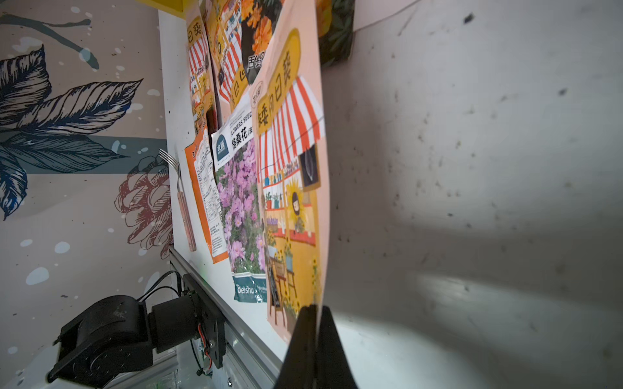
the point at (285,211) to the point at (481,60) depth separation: 0.053 metres
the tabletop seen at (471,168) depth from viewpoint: 0.077 metres
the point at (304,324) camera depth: 0.081 metres
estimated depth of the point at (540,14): 0.062 metres
